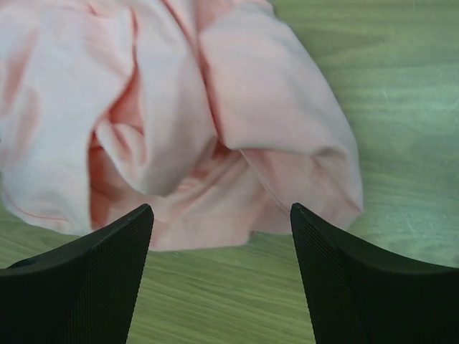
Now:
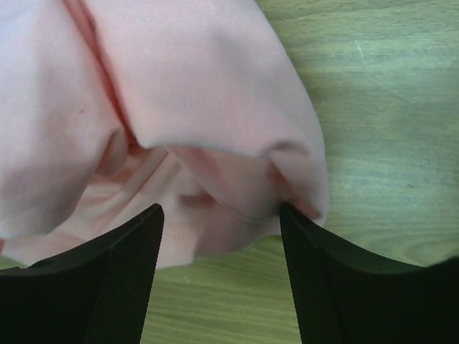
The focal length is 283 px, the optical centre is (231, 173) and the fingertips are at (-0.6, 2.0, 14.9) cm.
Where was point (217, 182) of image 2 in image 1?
[272, 180]
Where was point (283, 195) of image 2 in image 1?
[323, 194]
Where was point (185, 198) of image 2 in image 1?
[247, 194]
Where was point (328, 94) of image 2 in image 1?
[361, 124]
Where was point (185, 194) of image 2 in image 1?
[247, 191]
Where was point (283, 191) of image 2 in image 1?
[325, 189]
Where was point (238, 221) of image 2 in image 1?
[283, 213]
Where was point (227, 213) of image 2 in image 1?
[276, 206]
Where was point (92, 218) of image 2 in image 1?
[173, 204]
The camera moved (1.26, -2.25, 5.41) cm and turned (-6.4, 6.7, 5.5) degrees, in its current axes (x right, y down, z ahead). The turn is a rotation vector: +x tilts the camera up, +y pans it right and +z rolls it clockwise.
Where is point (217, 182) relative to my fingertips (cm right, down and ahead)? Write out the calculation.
Match in image 1: (272, 180)
Lens distortion: small
Without the rotation = (272, 180) rotated by (6.4, -6.7, -5.5) degrees = (238, 146)
Shift in y = 146 - 182 = -36 px
Pixels from centre = 146 - 173 = -27 px
Depth = (focal length * move down - pixels from centre * move ahead) / shift = (283 * (-2.25) - (-27) * 5.41) / (-36) = (-636.75 - (-146.07)) / (-36) = -490.68 / (-36) = 13.6 cm
Right of the camera = (x - centre x) * depth / focal length = (217 - 231) * 13.6 / 283 = -0.7 cm
Down from the camera = (y - centre y) * depth / focal length = (182 - 173) * 13.6 / 283 = 0.4 cm
From the fingertips = (right, down, depth) - fingertips = (-0.7, 0.4, 13.6) - (-0.6, 2.0, 14.9) = (-0.1, -1.6, -1.3) cm
Is that point where the fingertips would close? no
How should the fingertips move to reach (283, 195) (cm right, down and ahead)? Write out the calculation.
Match in image 1: (323, 194)
Lens distortion: small
Without the rotation = (323, 194) rotated by (6.4, -6.7, -5.5) degrees = (288, 155)
Shift in y = 155 - 195 = -40 px
Pixels from centre = 155 - 173 = -18 px
Depth = (focal length * move down - pixels from centre * move ahead) / shift = (283 * (-2.25) - (-18) * 5.41) / (-40) = (-636.75 - (-97.38)) / (-40) = -539.37 / (-40) = 13.5 cm
Right of the camera = (x - centre x) * depth / focal length = (283 - 231) * 13.5 / 283 = 2.5 cm
Down from the camera = (y - centre y) * depth / focal length = (195 - 173) * 13.5 / 283 = 1.0 cm
From the fingertips = (right, down, depth) - fingertips = (2.5, 1.0, 13.5) - (-0.6, 2.0, 14.9) = (3.1, -1.0, -1.4) cm
Is that point where the fingertips would close? maybe
